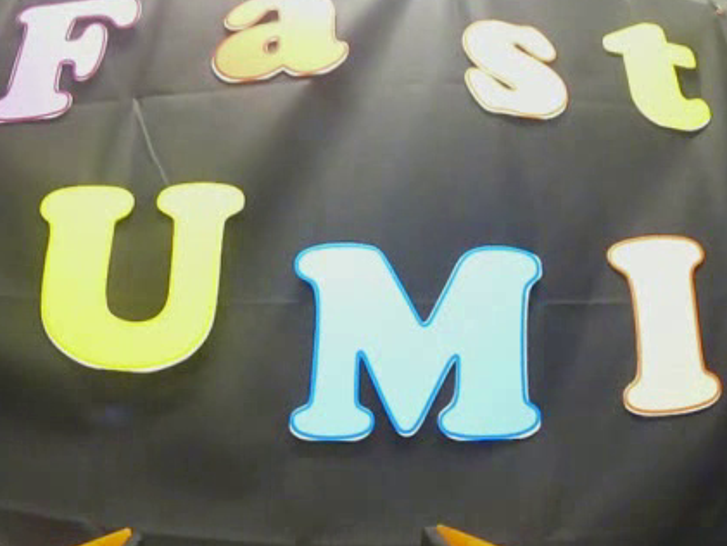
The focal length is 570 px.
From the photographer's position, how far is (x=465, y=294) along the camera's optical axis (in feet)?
2.438

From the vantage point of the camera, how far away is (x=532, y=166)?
0.800 meters

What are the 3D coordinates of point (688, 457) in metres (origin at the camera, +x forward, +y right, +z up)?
(0.691, 0.487, -0.290)

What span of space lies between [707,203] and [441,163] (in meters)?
0.452

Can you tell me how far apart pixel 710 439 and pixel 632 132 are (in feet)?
1.817

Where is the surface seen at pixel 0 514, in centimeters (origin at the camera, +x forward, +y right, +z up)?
(62.8, -51.9, -40.0)

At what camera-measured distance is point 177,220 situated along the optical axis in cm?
75.3

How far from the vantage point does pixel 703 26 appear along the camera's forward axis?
2.985 feet

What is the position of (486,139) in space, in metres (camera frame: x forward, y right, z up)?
(0.807, 0.185, 0.227)

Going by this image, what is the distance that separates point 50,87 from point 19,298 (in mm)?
425

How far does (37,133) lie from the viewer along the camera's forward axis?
2.582 feet

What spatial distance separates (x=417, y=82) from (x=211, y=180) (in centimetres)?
35.8

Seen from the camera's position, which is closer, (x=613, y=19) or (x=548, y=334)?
(x=548, y=334)

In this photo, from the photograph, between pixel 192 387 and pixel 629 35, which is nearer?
pixel 192 387

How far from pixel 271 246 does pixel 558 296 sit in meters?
0.398

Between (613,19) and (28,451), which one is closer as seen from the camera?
(28,451)

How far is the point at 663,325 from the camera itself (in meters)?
0.736

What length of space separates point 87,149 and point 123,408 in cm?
45.6

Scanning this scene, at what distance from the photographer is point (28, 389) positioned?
681 millimetres

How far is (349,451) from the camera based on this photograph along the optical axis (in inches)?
26.89

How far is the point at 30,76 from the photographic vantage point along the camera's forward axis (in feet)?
2.685
